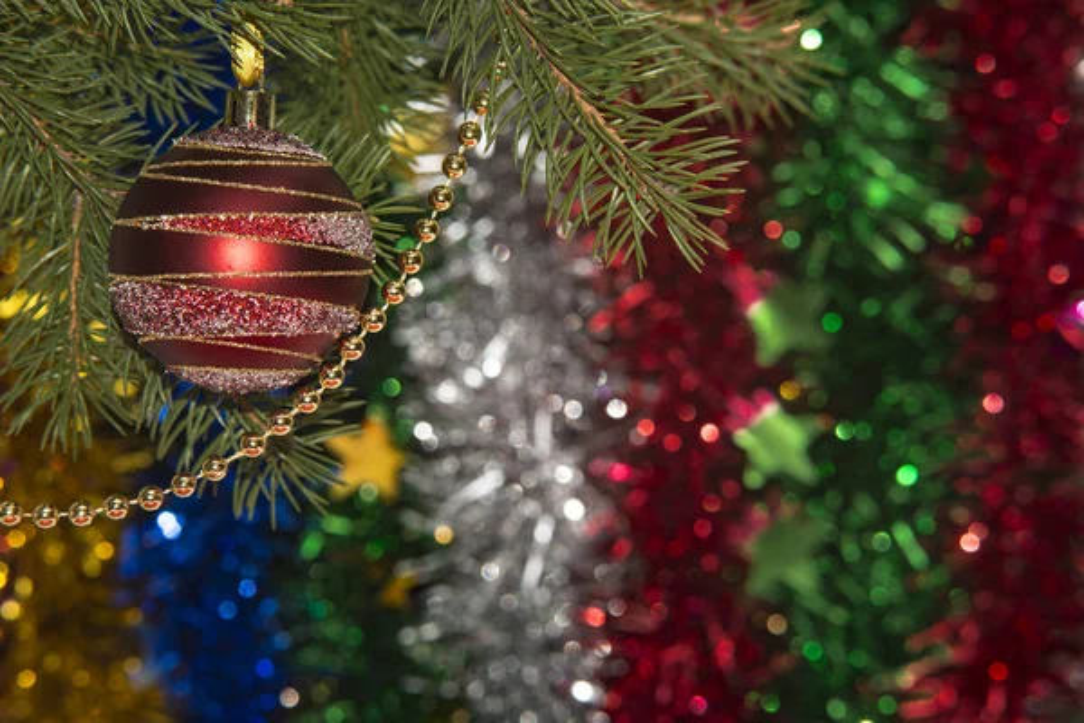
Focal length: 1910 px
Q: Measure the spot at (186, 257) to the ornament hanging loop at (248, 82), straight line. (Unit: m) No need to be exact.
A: That's roughly 0.07 metres.
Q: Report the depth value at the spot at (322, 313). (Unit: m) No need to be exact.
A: That's 0.50 metres.
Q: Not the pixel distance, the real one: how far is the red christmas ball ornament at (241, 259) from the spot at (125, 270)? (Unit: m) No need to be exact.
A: About 0.03 metres, straight-line.
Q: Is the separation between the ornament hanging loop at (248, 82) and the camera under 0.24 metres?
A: no
